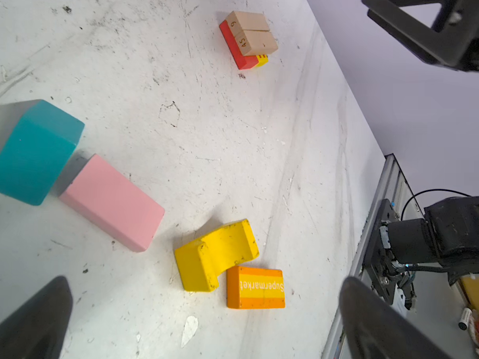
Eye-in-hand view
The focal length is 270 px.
If the goal is to get the pink block at (102, 196) farther from the photo's vertical midline, should I tap its right or left side?
A. left B. right
B.
Which direction of camera yaw, right or left, would bring the cube at (39, 148) closer to the middle of the image?
A. right B. left
B.
If I pad the canvas so the cube at (39, 148) ends up centred, which side needs the extra padding, left or right?
A. right B. left
B.
